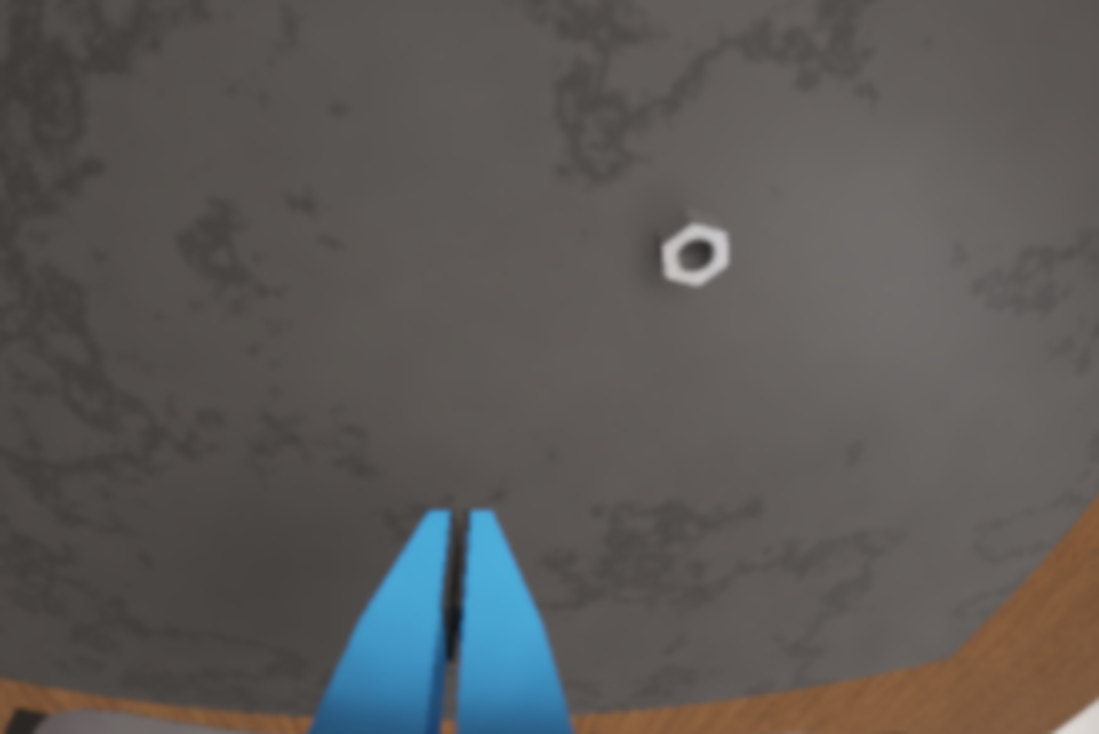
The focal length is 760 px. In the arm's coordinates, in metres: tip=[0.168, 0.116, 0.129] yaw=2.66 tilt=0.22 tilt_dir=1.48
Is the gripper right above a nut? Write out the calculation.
Nut: pixel (692, 260)
Going straight down, the gripper lands at: (454, 287)
Gap right in the picture ~ 0.061 m
Gap up in the picture ~ 0.008 m
Picture right, in the arm's axes = (cos(yaw), sin(yaw)) = (cos(2.66), sin(2.66)) = (-0.886, 0.463)
Picture up, in the arm's axes = (-sin(yaw), cos(yaw)) = (-0.463, -0.886)
Move = gap right * picture right + gap up * picture up = 0.061 * (-0.886, 0.463) + 0.008 * (-0.463, -0.886) = (-0.058, 0.021) m
New position = tip + move = (0.168, 0.116) + (-0.058, 0.021) = (0.110, 0.137) m
Distance to move = sqrt((-0.058)**2 + 0.021**2) = 0.062 m
Lined up (within 0.02 m)? 0.062 >= 0.02, so no
